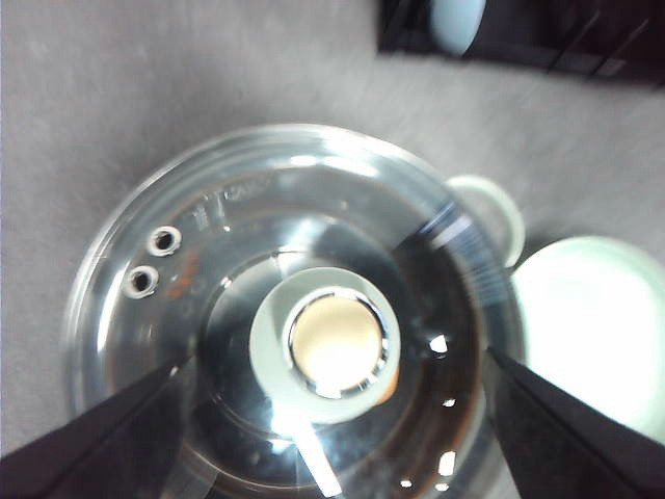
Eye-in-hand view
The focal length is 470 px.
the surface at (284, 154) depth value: 26.8 cm
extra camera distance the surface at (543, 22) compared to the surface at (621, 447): 41.8 cm
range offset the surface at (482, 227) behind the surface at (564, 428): 19.5 cm
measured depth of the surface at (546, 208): 45.8 cm
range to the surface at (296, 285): 21.6 cm
